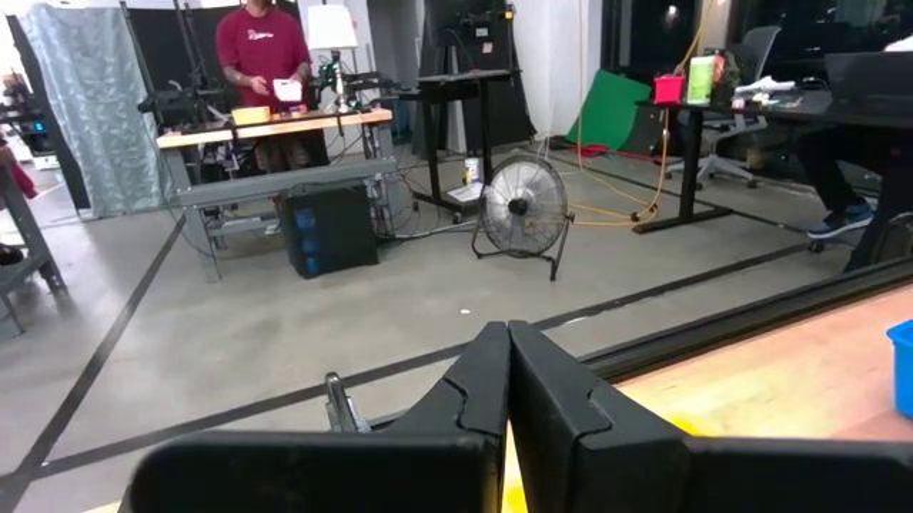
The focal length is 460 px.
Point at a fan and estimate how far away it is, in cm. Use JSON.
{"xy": [524, 215], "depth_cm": 232.4}
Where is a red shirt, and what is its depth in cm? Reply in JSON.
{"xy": [261, 44], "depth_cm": 245.4}
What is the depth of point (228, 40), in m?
2.43
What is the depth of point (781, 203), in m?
3.01
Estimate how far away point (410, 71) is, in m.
2.96
